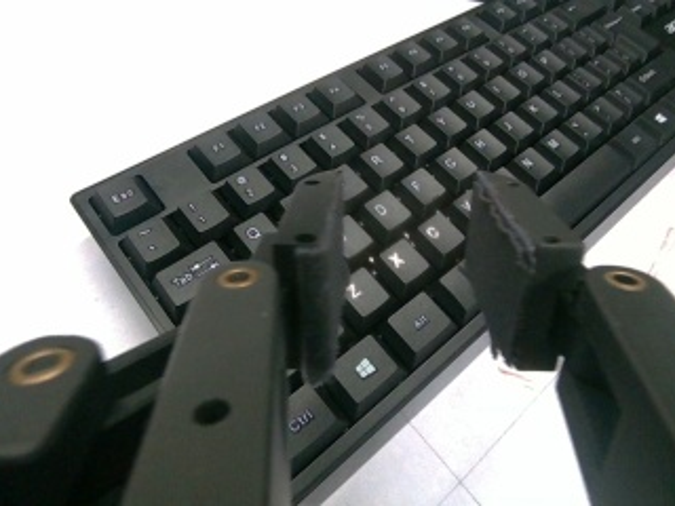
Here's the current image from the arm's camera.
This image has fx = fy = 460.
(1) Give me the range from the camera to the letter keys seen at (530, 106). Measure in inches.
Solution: 7.9 inches.
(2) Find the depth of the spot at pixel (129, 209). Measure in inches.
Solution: 6.3 inches.
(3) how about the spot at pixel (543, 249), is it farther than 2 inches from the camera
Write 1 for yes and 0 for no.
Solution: 1
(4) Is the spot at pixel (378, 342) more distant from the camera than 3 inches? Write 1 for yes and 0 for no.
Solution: 1
